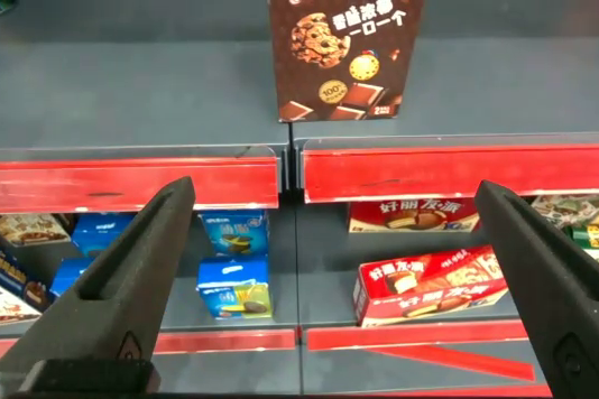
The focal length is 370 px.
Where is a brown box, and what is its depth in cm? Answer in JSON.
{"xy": [343, 39], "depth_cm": 24.0}
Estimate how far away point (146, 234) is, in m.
0.097
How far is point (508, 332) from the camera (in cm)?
61.9
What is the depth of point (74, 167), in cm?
25.9
